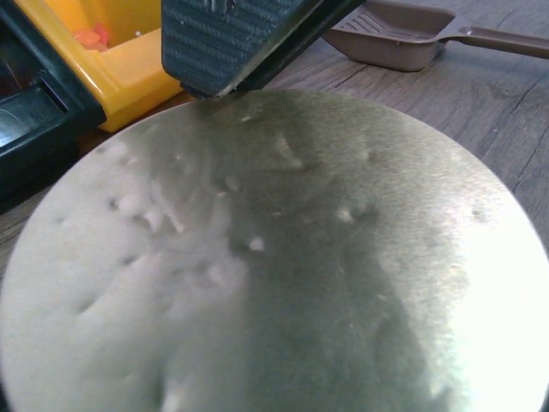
**What's the camera depth reading for pixel (504, 58)?
A) 505 millimeters
B) 133 millimeters
C) 259 millimeters**
C) 259 millimeters

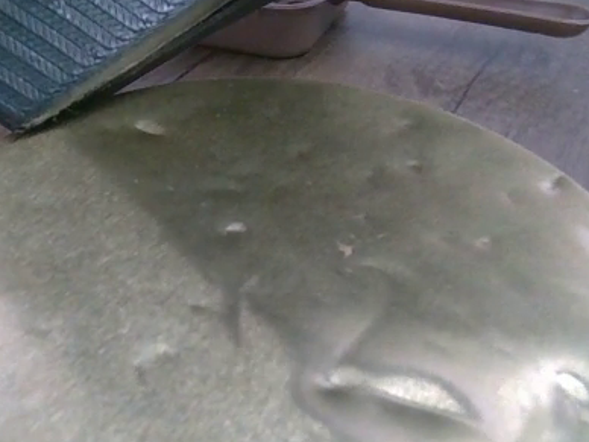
**What's the camera depth reading for pixel (566, 234)?
A) 63 millimeters
B) 32 millimeters**
A) 63 millimeters

